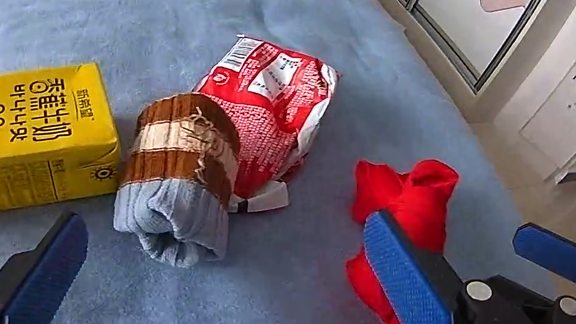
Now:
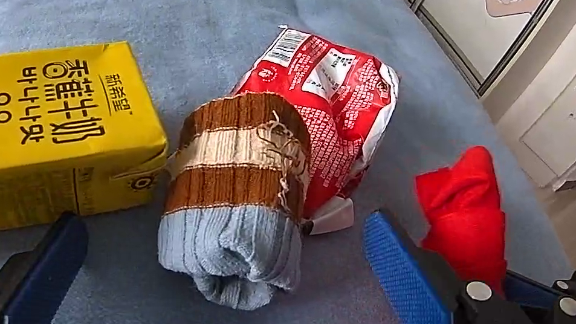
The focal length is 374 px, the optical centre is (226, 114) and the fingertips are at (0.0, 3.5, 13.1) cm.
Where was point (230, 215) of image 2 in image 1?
[159, 186]
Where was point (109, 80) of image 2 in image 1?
[79, 93]
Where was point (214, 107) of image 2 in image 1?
[156, 106]
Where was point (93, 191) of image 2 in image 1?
[66, 179]
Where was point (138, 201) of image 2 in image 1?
[103, 191]
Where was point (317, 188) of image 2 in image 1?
[254, 173]
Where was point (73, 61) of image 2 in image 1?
[53, 80]
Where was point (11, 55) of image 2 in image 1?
[6, 75]
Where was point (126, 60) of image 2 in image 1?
[94, 78]
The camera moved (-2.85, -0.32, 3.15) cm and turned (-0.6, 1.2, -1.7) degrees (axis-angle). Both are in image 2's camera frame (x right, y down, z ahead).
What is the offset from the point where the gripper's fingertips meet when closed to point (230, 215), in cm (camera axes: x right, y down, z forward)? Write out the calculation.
Same point in image 1: (159, 186)
Lens distortion: small
Corrected for the turn = (159, 186) rotated by (0.6, -1.2, 1.7) degrees = (149, 180)
Disparity in x = 149 - 230 = -81 px
Pixels from centre = 149 - 226 = -77 px
Depth = (focal length * move right - pixels from centre * move ahead) / disparity = (374 * (-2.85) - (-77) * 3.15) / (-81) = (-1065.9 - (-242.55)) / (-81) = -823.35 / (-81) = 10.2 cm
Right of the camera = (x - centre x) * depth / focal length = (230 - 226) * 10.2 / 374 = 0.1 cm
Down from the camera = (y - centre y) * depth / focal length = (215 - 114) * 10.2 / 374 = 2.8 cm
Offset = (right, down, depth) - fingertips = (0.1, 2.8, 10.2) - (0.0, 3.5, 13.1) = (0.1, -0.7, -2.9) cm
Between the fingers? maybe
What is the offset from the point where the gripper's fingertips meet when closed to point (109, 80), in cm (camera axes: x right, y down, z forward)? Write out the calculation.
Same point in image 1: (79, 93)
Lens distortion: too large to triangulate
Depth by eye: about 11.8 cm
Right of the camera = (x - centre x) * depth / focal length = (109 - 226) * 11.8 / 374 = -3.7 cm
Down from the camera = (y - centre y) * depth / focal length = (80 - 114) * 11.8 / 374 = -1.1 cm
Offset = (right, down, depth) - fingertips = (-3.7, -1.1, 11.8) - (0.0, 3.5, 13.1) = (-3.7, -4.6, -1.3) cm
Between the fingers? no
